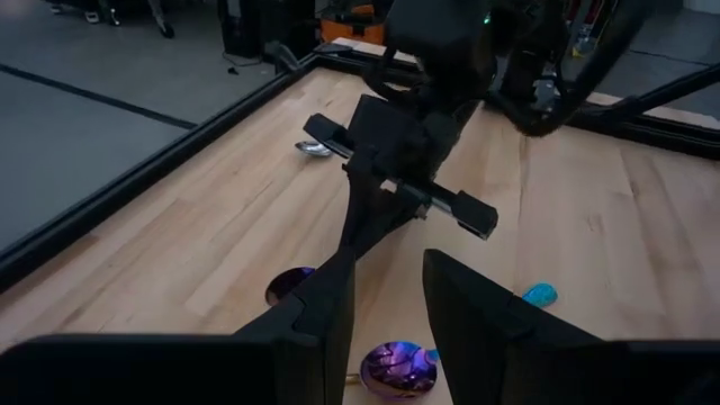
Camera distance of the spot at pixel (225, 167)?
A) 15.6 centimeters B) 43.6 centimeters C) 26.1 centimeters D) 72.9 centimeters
B
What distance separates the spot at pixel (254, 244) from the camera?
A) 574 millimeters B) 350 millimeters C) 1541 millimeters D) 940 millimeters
B
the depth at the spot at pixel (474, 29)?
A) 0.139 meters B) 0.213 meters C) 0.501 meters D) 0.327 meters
B
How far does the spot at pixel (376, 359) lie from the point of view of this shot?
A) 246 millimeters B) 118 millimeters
A
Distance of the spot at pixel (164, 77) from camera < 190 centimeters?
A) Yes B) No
B
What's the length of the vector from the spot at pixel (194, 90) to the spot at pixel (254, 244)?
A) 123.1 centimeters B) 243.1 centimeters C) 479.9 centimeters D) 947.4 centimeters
B
